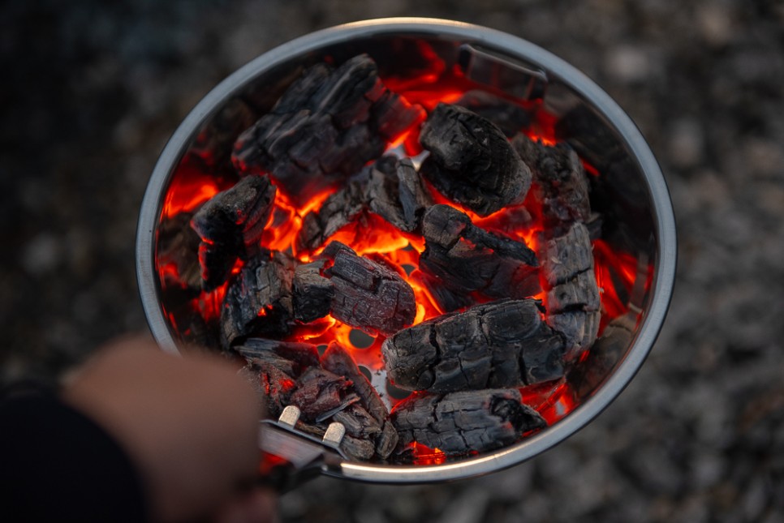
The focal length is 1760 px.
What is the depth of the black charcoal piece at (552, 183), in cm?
69.7
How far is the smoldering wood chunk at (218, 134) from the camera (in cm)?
69.7
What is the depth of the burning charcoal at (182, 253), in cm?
68.4
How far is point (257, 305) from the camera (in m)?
0.687
